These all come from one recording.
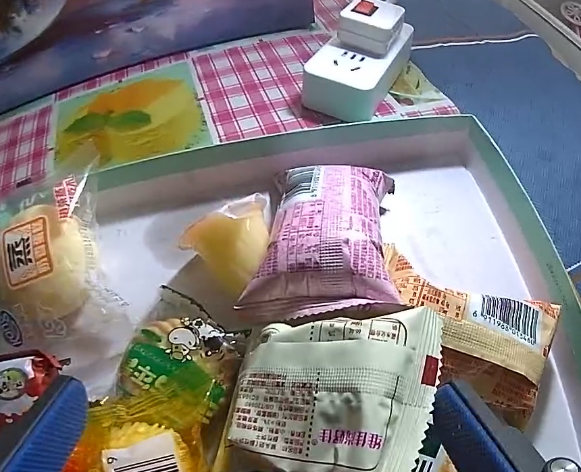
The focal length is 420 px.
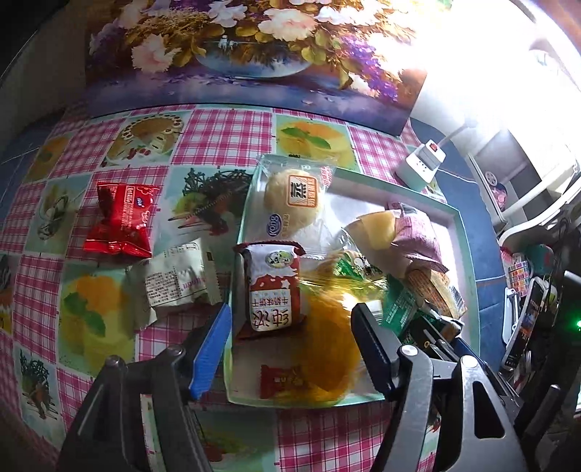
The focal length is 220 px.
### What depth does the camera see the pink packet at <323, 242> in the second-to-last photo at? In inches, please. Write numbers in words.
six inches

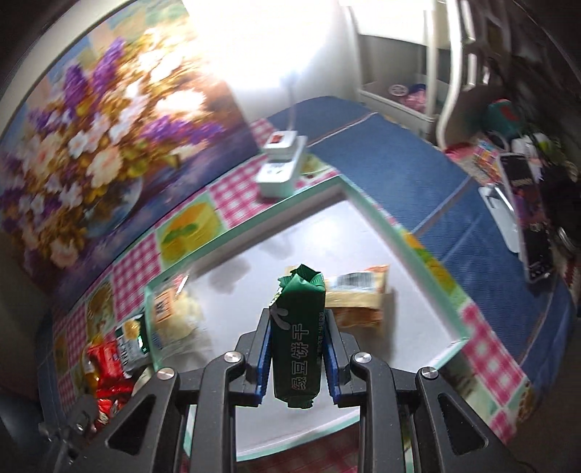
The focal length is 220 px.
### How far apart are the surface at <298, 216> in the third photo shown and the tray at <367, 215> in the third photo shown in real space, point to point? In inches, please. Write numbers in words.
three inches

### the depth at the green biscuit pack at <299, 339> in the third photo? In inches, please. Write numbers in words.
four inches

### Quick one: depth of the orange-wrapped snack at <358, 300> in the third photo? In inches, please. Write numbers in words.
seven inches

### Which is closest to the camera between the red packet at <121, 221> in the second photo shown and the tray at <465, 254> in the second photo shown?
the red packet

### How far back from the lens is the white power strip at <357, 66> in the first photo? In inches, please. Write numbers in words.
ten inches

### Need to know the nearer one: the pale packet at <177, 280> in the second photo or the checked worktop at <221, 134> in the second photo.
the pale packet

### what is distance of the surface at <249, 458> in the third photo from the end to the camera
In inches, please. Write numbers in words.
five inches

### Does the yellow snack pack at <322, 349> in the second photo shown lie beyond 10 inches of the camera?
no

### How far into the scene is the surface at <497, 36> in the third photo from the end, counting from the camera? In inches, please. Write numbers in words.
fourteen inches

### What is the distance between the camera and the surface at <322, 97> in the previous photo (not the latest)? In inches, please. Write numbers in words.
twelve inches

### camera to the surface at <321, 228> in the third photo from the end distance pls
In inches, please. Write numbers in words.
six inches

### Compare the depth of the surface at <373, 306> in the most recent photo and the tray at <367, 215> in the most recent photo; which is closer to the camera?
the surface at <373, 306> in the most recent photo

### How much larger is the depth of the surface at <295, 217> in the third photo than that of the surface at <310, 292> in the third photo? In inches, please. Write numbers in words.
seven inches

